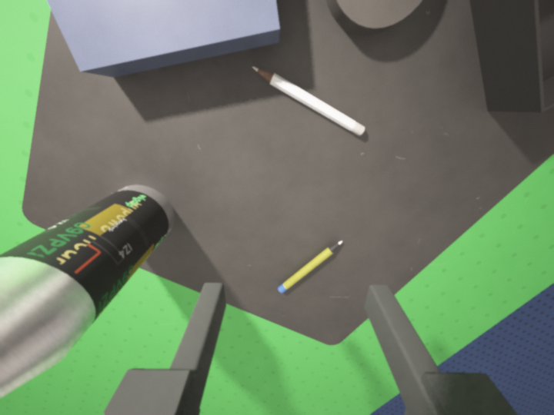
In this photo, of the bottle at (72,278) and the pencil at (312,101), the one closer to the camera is the bottle.
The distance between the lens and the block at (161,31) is 14.0 centimetres.
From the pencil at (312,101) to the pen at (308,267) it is 17.5 centimetres.
